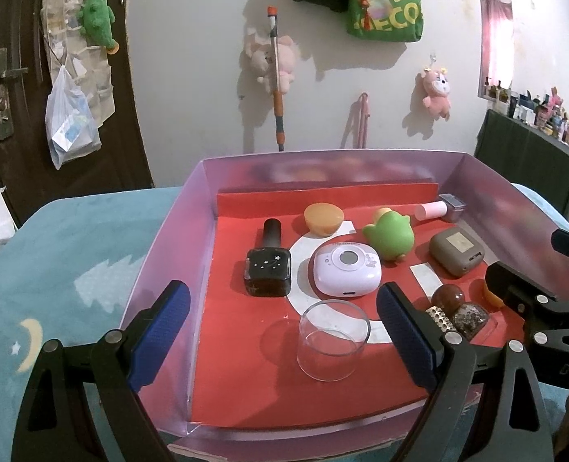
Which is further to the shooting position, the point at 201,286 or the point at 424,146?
the point at 424,146

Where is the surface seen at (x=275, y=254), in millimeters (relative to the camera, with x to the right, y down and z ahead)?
(-6, 17, 190)

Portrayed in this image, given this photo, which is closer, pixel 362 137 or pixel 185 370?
pixel 185 370

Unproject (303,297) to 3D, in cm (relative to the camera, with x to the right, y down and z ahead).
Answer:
(1.4, 4.9, 18.2)

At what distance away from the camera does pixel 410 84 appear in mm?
900

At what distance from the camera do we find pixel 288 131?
41.74 inches

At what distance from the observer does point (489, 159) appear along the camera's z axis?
3.237ft

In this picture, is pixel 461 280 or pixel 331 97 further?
pixel 331 97

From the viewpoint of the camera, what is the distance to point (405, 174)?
0.254 meters

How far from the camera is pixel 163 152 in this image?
1.104m

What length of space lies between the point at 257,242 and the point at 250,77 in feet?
3.100

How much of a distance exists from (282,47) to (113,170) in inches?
33.20

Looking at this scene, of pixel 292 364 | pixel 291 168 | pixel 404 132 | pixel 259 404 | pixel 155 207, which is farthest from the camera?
pixel 404 132

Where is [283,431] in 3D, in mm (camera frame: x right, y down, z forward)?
(0, 108, 104)

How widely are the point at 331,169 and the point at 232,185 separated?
0.099 meters

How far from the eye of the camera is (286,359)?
0.466 ft

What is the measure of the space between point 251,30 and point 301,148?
58.1 cm

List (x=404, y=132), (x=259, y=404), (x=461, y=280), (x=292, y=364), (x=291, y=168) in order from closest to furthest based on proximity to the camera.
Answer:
1. (x=259, y=404)
2. (x=292, y=364)
3. (x=461, y=280)
4. (x=291, y=168)
5. (x=404, y=132)

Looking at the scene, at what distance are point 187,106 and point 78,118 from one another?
56.4cm

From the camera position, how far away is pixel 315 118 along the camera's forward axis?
3.358 ft

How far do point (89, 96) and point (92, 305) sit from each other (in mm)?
831

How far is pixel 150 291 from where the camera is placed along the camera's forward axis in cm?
11.7

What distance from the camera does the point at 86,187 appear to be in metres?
0.685
